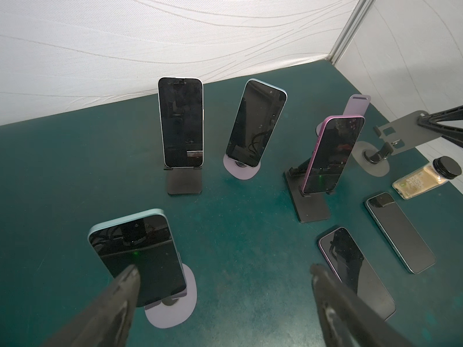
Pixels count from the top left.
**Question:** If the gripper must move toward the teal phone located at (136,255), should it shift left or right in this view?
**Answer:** left

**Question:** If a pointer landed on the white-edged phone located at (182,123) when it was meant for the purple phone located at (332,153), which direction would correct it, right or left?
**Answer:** right

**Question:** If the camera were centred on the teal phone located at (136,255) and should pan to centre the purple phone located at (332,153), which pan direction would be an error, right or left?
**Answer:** left

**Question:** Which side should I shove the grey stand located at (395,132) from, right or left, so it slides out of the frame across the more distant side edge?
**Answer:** right

